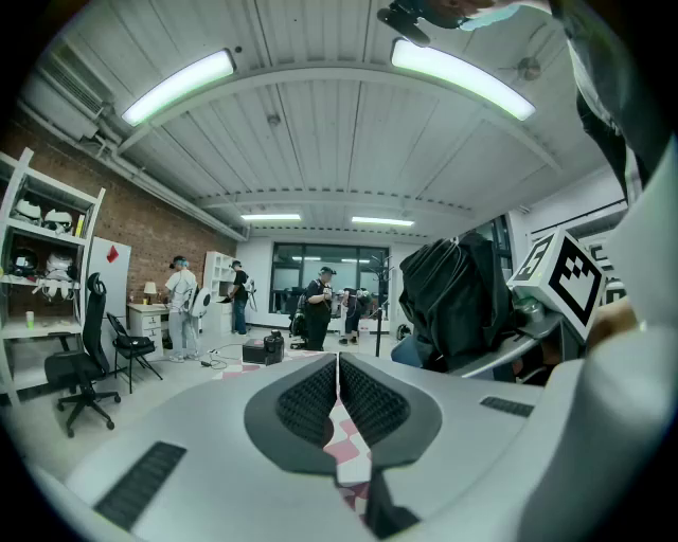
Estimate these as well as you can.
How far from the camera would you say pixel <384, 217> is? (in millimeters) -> About 2883mm from the camera.
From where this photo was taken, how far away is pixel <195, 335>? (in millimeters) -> Somewhere near 2288mm.
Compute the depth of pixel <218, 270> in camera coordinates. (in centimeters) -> Its depth is about 344.0cm.
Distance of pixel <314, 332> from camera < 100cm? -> No
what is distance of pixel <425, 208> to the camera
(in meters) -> Its depth is about 2.752m.
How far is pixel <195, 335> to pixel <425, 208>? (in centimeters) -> Around 502.3cm, point to point.
